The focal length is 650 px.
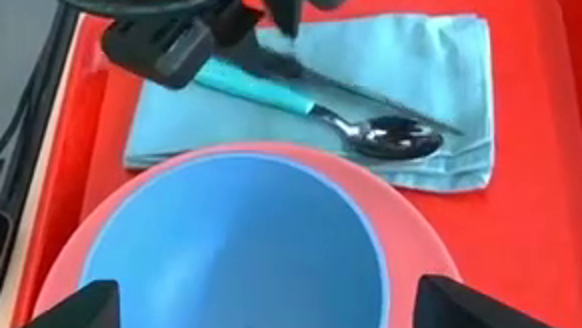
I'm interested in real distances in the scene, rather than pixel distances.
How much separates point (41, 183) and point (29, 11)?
1.486 metres

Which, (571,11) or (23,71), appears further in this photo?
(23,71)

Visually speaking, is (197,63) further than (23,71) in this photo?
No

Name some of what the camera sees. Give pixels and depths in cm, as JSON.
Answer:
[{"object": "teal-handled spoon", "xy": [325, 109], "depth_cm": 42.8}]

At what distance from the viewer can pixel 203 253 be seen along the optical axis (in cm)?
37.5

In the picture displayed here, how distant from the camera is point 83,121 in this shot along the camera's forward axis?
1.494ft

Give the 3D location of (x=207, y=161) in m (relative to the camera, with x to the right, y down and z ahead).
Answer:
(-0.046, -0.001, 0.344)

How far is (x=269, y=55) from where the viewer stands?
455mm

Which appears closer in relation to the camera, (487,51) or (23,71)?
(487,51)

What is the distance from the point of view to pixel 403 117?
1.370 feet

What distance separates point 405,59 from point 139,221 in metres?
0.206

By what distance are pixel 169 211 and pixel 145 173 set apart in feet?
0.256

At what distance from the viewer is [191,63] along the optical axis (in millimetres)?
323

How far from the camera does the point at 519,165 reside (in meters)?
0.404

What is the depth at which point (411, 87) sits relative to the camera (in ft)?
1.406

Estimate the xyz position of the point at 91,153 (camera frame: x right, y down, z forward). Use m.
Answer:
(-0.144, -0.008, 0.451)

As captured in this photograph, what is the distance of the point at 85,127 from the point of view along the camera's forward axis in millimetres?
455

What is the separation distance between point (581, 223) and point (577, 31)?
0.131m
